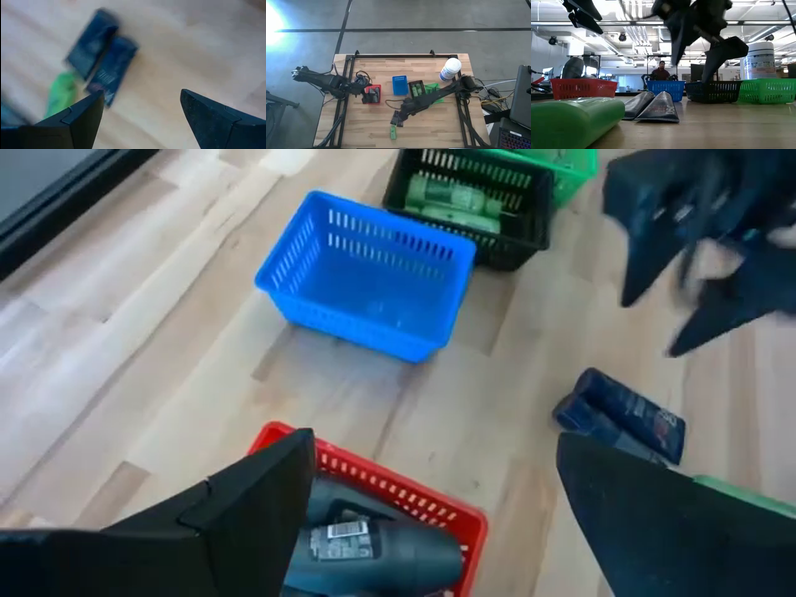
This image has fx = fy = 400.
Question: Depth to the dark basket at column 479, row 205, please. Reply in plain English.
Answer: 16.3 in.

Question: Relative to where the hand is now, is the dark basket at column 479, row 205 left or right? Reply in plain English.
Answer: For the dark basket at column 479, row 205, it's right.

Question: Going by the picture from the wrist, should the gripper shift up or shift down to point at the dark basket at column 479, row 205? Reply in plain English.
Answer: The gripper should go up.

